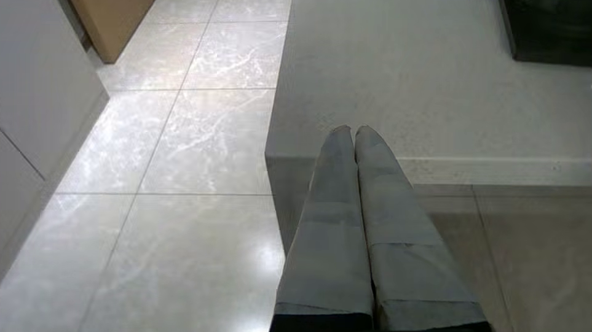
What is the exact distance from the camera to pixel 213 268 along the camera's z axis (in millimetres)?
1196

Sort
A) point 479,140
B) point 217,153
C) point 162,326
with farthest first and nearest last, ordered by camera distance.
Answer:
point 217,153
point 162,326
point 479,140

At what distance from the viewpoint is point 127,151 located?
1.56 m

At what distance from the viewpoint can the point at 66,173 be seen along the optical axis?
1.51 meters

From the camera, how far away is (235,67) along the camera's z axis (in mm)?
1868

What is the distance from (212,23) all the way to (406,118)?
196.2cm

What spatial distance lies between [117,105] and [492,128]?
5.542 ft

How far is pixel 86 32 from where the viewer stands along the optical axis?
6.593 feet

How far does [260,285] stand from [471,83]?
887 millimetres

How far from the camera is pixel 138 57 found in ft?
6.53

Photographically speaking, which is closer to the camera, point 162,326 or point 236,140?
point 162,326

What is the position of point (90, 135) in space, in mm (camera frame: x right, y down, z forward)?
(-827, -124, 1640)

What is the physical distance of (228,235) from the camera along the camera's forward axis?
1.26 meters

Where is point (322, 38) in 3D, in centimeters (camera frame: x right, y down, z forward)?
(3.4, -16.3, 50.7)

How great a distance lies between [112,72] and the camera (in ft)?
6.33

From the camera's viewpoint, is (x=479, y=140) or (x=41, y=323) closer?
(x=479, y=140)

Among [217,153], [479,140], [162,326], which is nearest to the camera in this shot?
[479,140]

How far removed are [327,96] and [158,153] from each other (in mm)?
1235

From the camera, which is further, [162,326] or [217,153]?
[217,153]

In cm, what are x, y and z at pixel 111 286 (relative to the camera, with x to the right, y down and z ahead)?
(-53.6, 35.1, 118.8)

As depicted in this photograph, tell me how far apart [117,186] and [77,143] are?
0.33 meters

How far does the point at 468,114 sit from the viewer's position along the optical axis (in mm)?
401

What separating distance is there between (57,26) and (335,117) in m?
1.54
